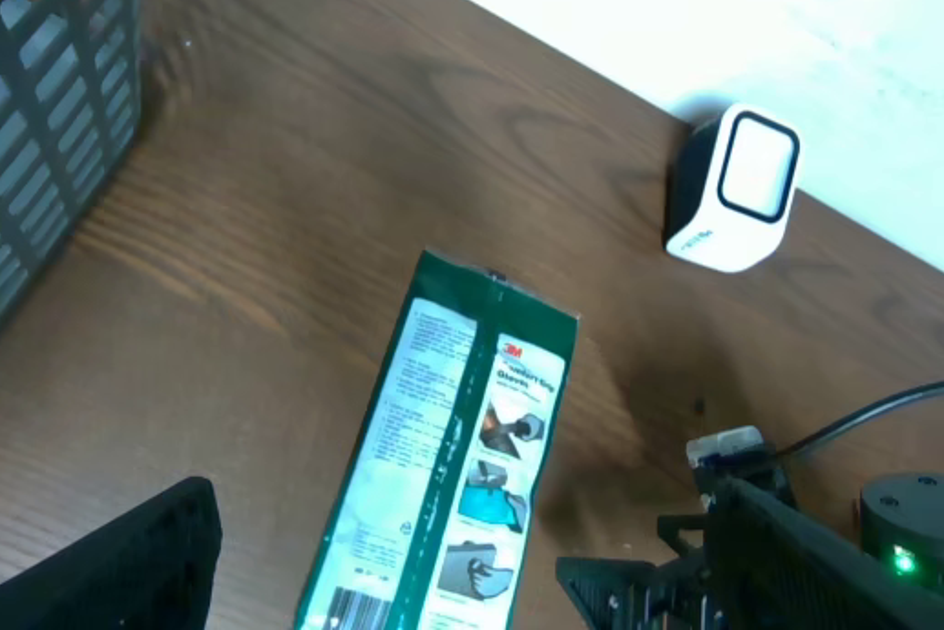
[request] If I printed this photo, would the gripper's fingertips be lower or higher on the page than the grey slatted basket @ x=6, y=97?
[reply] lower
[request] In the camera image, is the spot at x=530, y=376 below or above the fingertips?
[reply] above
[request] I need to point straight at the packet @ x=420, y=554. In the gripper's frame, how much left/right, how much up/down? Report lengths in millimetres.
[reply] 24 mm to the left; 240 mm down
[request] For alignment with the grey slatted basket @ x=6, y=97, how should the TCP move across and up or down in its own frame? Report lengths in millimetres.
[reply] 161 mm to the left; 46 mm up
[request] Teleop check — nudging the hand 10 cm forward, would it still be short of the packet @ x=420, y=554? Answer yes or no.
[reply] yes
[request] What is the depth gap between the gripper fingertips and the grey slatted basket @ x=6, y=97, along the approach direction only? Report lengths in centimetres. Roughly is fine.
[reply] 15 cm
